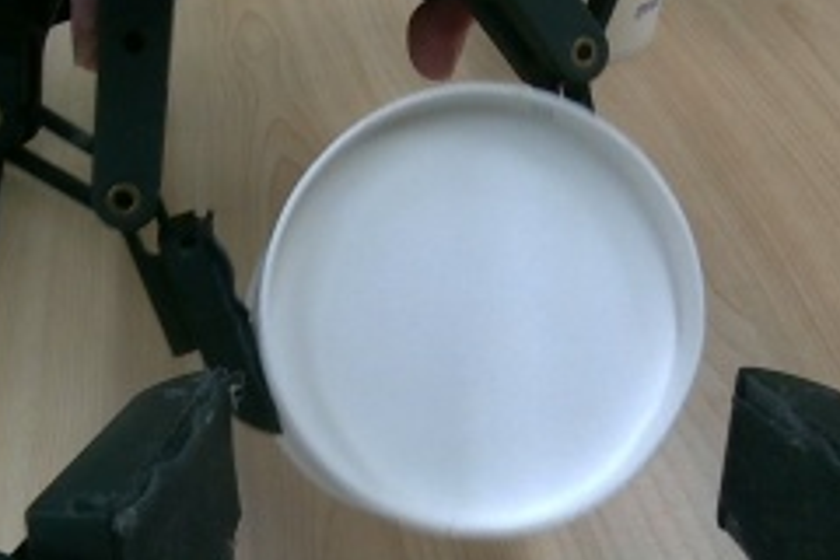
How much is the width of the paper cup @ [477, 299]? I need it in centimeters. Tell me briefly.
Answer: 7.8 centimetres or so.
